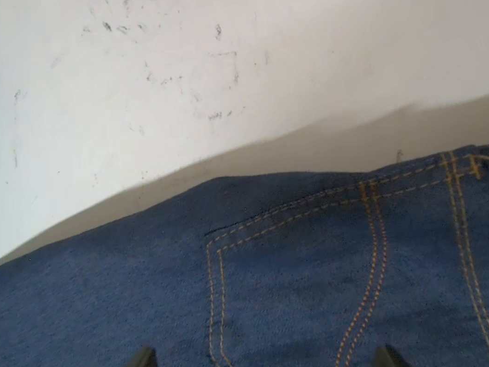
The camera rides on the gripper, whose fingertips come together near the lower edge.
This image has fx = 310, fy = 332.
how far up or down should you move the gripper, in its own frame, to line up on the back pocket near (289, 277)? The up/down offset of the back pocket near (289, 277) from the tool axis, in the end effector's frame, is 1.0 in down.
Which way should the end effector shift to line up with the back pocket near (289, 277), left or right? Relative to the gripper, the back pocket near (289, 277) is on the right.
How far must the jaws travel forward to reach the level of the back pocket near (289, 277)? The remaining forward travel before the fingers are even with the back pocket near (289, 277) is 2.5 in.
